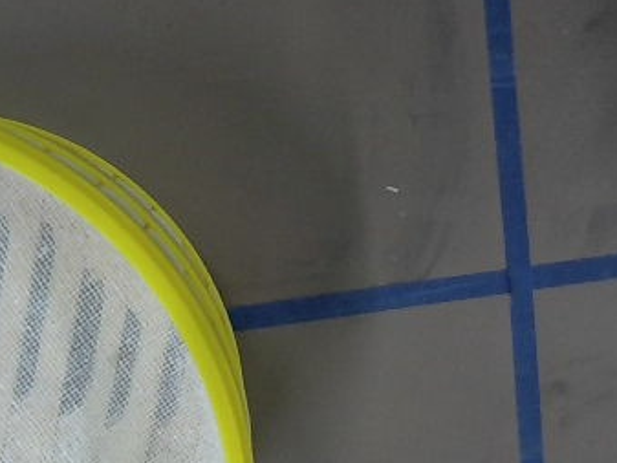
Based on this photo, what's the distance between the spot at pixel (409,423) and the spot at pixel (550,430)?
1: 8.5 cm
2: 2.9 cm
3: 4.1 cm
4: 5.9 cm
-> 4
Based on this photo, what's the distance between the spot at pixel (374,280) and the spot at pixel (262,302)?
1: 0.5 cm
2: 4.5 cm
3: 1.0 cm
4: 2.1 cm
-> 2
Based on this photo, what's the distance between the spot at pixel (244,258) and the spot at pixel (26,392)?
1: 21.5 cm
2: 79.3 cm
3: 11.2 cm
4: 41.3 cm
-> 3
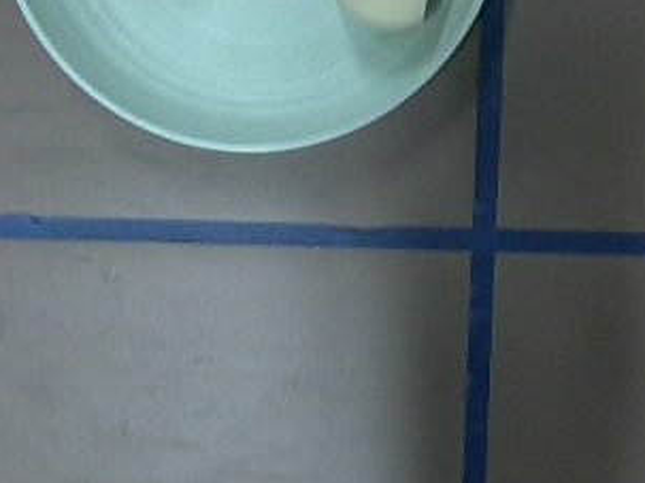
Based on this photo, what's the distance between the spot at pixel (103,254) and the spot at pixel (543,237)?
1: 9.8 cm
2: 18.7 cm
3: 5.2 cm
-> 2
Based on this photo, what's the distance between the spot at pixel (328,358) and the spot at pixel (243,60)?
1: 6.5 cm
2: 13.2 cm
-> 2
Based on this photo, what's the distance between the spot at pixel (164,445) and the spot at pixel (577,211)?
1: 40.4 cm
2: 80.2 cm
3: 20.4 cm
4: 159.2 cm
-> 3
